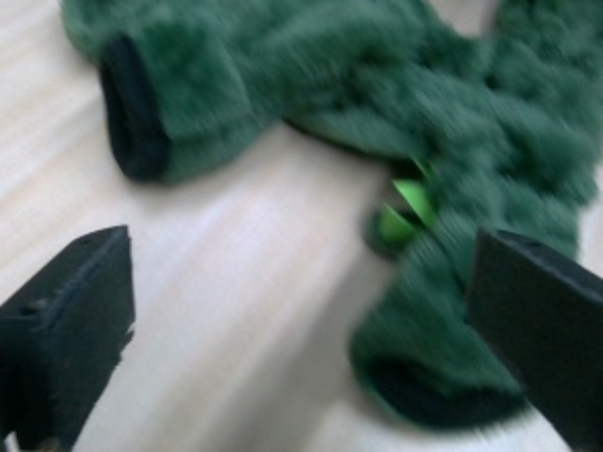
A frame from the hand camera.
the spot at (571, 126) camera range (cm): 16
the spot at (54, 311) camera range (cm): 6
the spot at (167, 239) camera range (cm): 15
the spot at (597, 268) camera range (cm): 17
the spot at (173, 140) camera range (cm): 15
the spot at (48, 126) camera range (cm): 17
